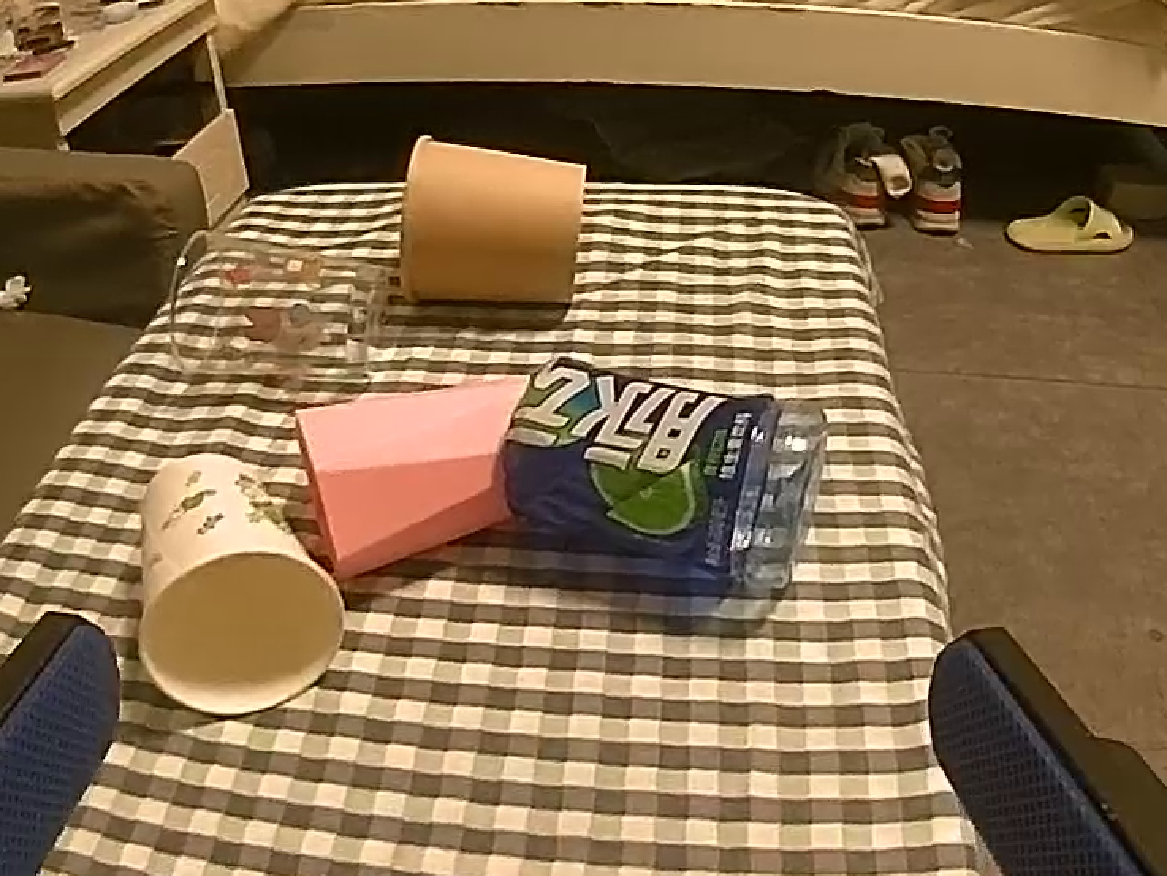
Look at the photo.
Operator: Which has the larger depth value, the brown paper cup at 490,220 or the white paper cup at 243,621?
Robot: The brown paper cup.
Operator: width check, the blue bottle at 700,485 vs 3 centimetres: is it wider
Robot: Yes.
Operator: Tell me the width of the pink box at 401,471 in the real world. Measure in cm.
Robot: 7.0 centimetres.
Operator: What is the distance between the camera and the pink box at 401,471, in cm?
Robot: 35.1 centimetres.
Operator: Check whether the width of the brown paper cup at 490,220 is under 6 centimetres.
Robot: No.
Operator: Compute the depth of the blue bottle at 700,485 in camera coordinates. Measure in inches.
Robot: 12.9 inches.
